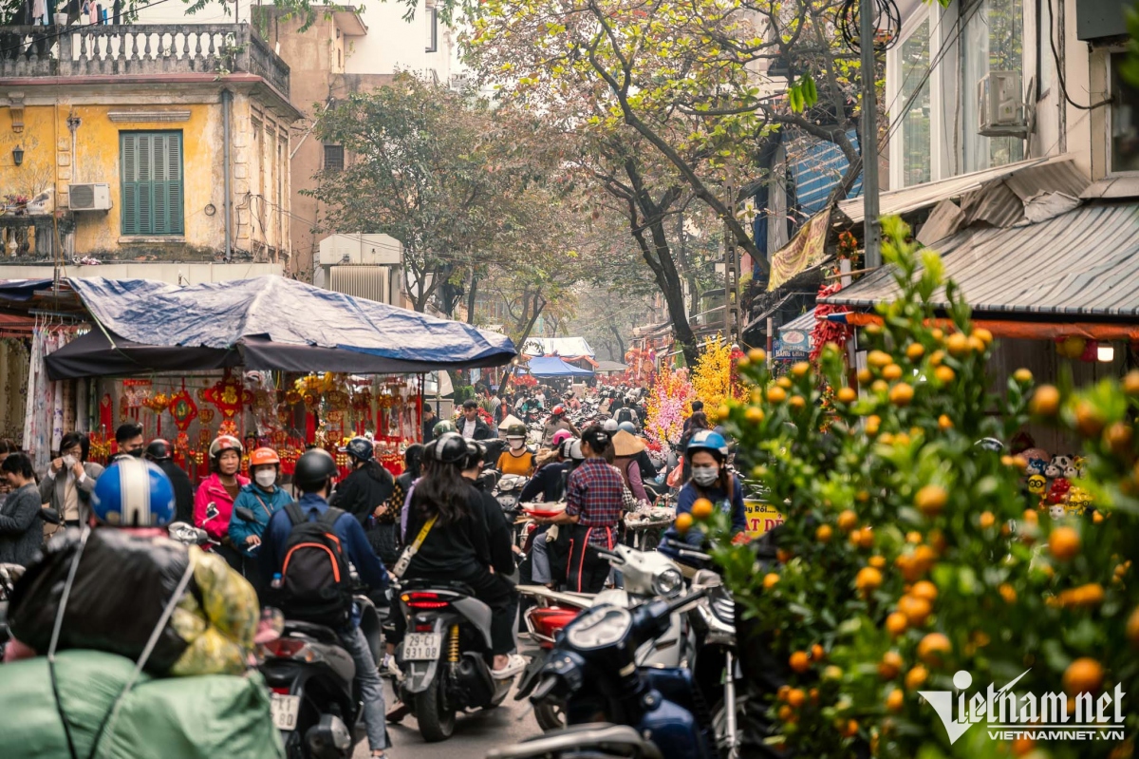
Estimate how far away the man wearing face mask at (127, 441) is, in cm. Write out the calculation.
Edge pixels: (129, 421), (129, 455)
Physical span ≈ 28.2 cm
Apparent span = 455 - 421 = 34 px
Focal length ≈ 1240 px
Distance from the camera = focal length * physical span / apparent span = 1240 * 28.2 / 34 = 1028.5 cm
